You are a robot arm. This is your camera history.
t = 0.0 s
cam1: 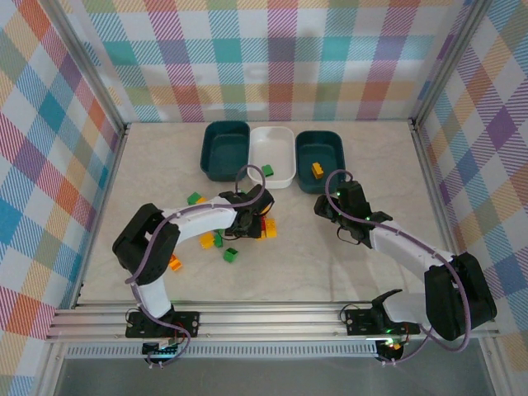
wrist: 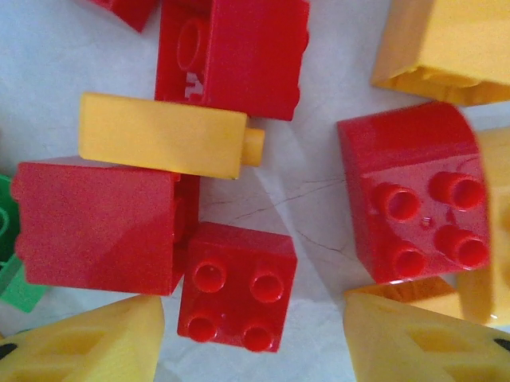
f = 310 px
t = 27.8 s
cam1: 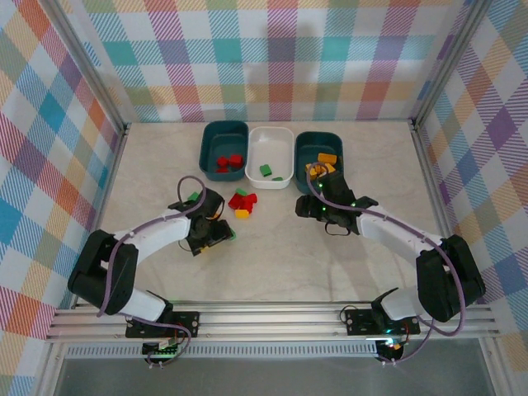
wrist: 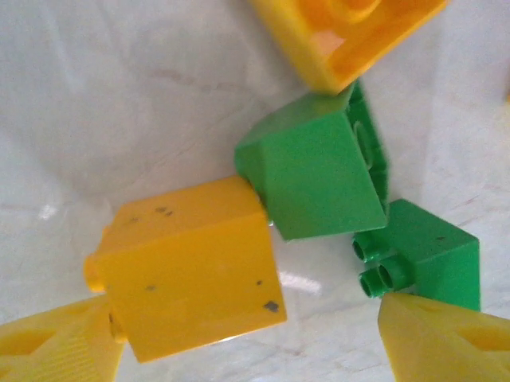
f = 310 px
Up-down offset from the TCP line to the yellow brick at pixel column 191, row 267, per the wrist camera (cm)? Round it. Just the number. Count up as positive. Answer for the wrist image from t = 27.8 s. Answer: 3
